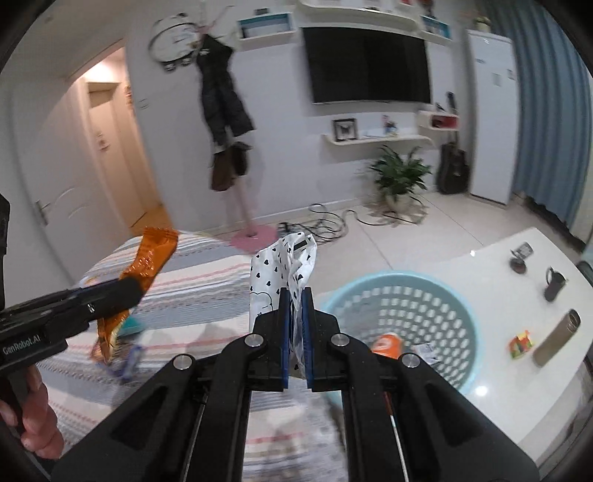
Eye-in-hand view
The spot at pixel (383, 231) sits 1.59 m from the camera.
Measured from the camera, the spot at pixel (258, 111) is 1.44 m away.
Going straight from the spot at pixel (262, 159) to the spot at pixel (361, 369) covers 1.73 m.
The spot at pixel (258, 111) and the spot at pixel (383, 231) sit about 1.26 m from each other.
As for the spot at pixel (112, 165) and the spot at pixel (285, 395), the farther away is the spot at pixel (112, 165).
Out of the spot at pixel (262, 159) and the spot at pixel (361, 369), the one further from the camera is the spot at pixel (262, 159).
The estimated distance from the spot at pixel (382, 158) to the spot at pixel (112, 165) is 3.12 m.
